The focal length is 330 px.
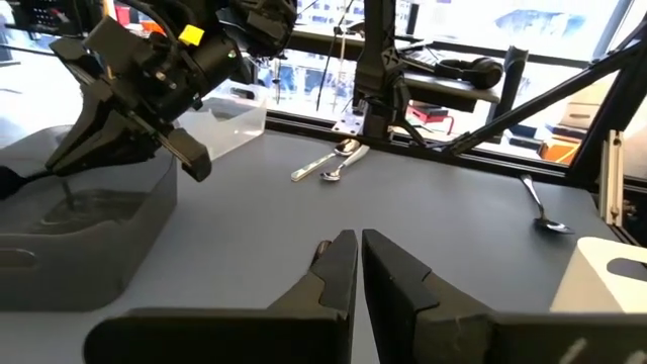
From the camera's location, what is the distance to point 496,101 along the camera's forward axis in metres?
0.921

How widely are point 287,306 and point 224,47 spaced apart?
31.8 cm

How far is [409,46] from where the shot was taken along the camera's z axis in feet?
3.714

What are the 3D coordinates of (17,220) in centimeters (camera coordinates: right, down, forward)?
(-30.8, 3.5, 32.3)

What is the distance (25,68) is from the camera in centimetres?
342.2

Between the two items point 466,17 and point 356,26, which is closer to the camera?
point 356,26

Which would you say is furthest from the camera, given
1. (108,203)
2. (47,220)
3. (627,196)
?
(627,196)

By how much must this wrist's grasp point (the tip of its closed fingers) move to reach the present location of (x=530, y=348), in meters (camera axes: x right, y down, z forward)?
(0.012, -0.001, -0.074)

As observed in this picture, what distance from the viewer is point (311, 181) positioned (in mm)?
480

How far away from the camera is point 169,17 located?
28.5 cm

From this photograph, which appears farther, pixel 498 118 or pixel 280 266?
pixel 498 118

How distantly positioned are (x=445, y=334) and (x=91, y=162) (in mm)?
334

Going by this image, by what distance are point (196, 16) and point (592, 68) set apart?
1.807 ft

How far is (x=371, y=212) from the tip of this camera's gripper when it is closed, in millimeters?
318

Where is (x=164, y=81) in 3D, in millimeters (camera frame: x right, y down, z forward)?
(-140, -90, 280)

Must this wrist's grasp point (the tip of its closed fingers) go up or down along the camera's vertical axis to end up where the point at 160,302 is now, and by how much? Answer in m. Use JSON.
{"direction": "down", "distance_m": 0.079}

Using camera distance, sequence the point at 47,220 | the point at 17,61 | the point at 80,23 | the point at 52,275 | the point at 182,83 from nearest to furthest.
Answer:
1. the point at 52,275
2. the point at 182,83
3. the point at 47,220
4. the point at 80,23
5. the point at 17,61

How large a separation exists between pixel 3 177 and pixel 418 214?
0.442m

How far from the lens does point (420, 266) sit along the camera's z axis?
0.077 m

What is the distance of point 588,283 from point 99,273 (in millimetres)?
373

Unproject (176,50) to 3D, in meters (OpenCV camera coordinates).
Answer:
(-0.130, -0.118, 0.282)

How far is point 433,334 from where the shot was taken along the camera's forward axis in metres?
0.052

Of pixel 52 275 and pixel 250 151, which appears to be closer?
pixel 52 275

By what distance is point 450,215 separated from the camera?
439mm

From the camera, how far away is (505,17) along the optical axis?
111.89 inches

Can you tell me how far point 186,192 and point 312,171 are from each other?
0.184 m

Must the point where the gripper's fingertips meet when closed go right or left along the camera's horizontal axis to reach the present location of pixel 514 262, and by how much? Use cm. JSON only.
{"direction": "right", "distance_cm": 20.2}
